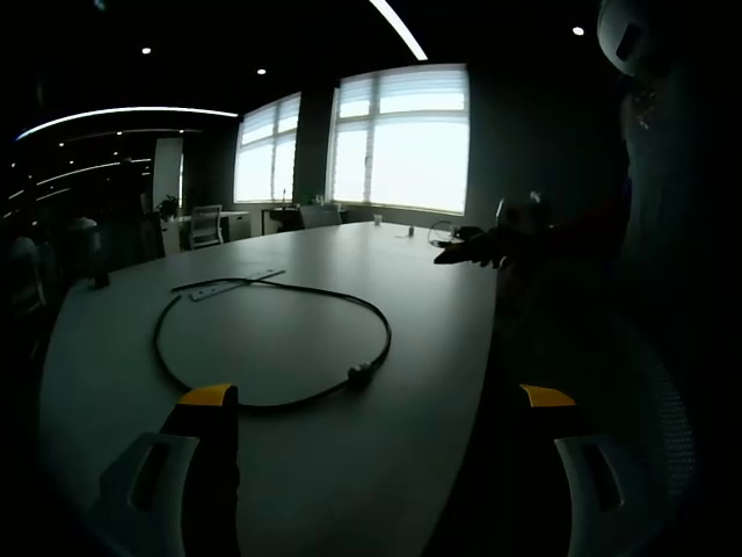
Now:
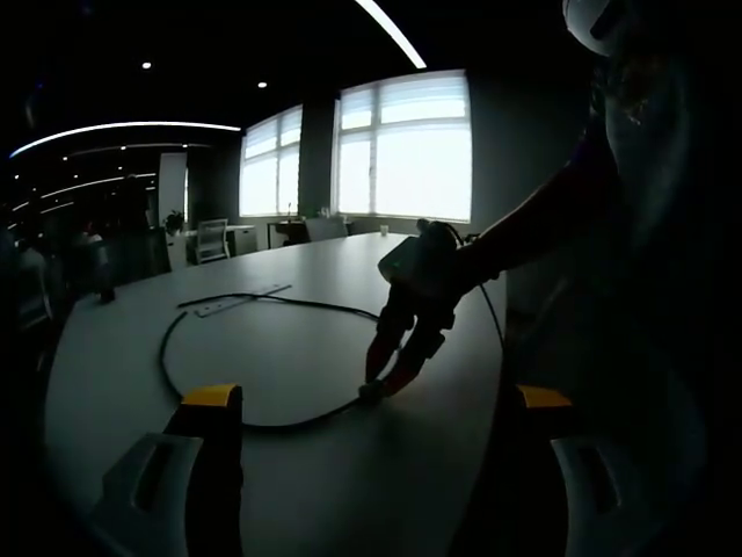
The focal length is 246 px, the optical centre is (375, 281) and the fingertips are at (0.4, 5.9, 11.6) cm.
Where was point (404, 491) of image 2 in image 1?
[391, 472]
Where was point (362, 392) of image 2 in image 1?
[351, 375]
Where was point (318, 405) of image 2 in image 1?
[309, 386]
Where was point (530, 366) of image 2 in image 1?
[517, 359]
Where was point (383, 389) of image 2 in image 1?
[372, 372]
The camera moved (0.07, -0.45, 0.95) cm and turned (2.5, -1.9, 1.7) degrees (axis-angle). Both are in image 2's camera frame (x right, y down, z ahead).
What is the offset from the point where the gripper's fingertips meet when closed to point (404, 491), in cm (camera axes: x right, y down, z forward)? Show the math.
Same point in image 1: (391, 472)
Lens distortion: too large to triangulate
Estimated depth ≈ 15.5 cm
Right of the camera ≈ 2.5 cm
Down from the camera ≈ 18.3 cm
From the fingertips = (right, down, depth) - fingertips = (2.5, 18.3, 15.5) - (0.4, 5.9, 11.6) = (2.1, 12.4, 3.9) cm
Between the fingers? no
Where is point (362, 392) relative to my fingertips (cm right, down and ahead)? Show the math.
Same point in image 1: (351, 375)
Lens distortion: small
Corrected for the turn = (351, 375) rotated by (-2.5, 1.9, -1.7) degrees = (362, 388)
Parallax in y = 388 - 392 = -4 px, too small to triangulate
Estimated depth ≈ 27.1 cm
Right of the camera ≈ -1.5 cm
Down from the camera ≈ 13.2 cm
From the fingertips = (right, down, depth) - fingertips = (-1.5, 13.2, 27.1) - (0.4, 5.9, 11.6) = (-1.9, 7.3, 15.5) cm
Between the fingers? no
